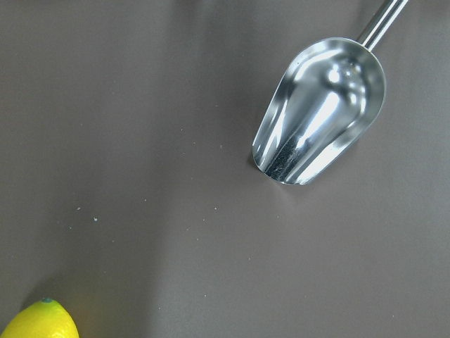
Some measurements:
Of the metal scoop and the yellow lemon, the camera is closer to the yellow lemon.
